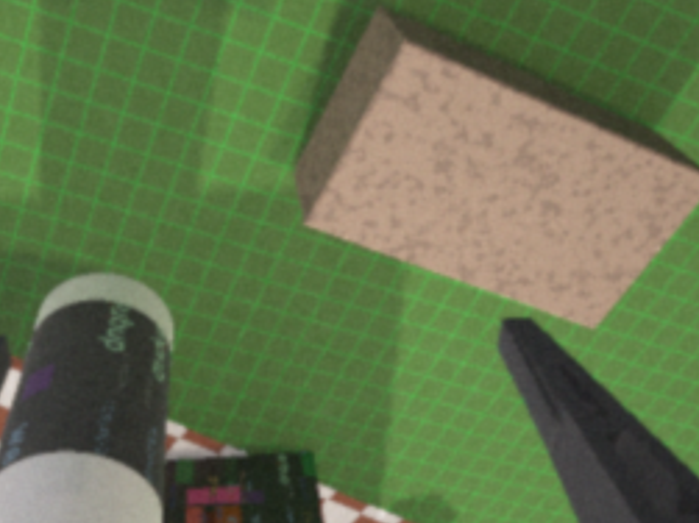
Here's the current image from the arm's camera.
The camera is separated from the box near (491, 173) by 21 cm.
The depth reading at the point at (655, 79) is 24 cm.
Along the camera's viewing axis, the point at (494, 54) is 23 cm out.
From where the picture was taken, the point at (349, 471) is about 32 cm away.
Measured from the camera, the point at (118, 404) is 20 cm away.
